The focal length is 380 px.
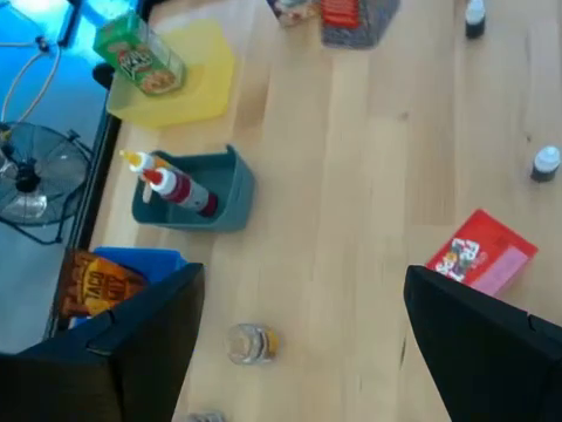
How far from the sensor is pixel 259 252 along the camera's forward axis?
0.457 metres

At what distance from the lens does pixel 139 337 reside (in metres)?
0.066

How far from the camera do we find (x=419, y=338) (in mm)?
98

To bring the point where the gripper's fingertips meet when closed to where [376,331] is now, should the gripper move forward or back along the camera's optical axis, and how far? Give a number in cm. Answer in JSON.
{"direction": "forward", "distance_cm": 26.4}

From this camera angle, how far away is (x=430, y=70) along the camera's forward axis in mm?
435

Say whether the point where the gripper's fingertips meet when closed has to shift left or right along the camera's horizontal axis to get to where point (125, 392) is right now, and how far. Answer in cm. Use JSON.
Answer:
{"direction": "left", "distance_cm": 3.2}

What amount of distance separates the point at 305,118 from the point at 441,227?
216mm

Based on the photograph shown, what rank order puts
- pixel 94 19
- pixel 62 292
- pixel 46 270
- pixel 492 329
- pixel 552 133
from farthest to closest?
pixel 94 19
pixel 46 270
pixel 62 292
pixel 552 133
pixel 492 329

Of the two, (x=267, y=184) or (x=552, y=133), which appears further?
(x=267, y=184)

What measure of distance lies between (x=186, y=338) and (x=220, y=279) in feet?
1.261

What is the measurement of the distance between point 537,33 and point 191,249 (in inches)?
18.14

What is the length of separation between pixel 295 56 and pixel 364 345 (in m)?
0.383

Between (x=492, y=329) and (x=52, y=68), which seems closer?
(x=492, y=329)

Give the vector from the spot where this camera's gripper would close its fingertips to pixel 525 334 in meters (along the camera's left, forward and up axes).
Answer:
(-0.037, -0.042, -0.002)

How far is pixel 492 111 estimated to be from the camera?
0.391m

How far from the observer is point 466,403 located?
0.079 meters

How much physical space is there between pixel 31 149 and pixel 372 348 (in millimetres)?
1805

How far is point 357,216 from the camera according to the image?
1.372ft

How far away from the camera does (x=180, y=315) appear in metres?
0.085

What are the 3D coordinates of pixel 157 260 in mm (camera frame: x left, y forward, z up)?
(154, 467, -62)

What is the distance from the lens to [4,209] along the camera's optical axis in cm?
169.6

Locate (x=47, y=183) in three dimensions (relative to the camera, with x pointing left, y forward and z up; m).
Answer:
(1.086, 1.714, 0.128)

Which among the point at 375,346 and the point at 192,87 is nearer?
the point at 375,346

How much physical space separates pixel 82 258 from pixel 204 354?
0.183 m

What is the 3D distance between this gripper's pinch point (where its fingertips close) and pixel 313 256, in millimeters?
319

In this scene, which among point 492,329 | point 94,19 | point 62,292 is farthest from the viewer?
point 94,19

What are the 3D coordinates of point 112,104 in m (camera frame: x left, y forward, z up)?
(0.261, 0.579, 0.164)
